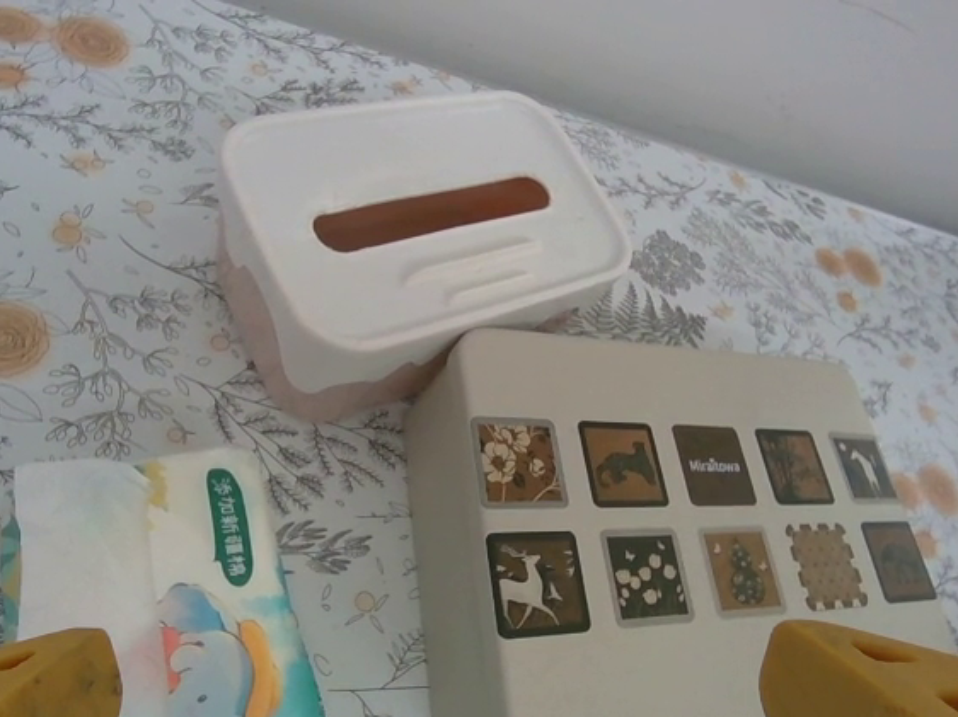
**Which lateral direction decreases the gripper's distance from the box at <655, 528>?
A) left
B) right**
B

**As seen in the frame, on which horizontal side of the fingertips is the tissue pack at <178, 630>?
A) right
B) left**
B

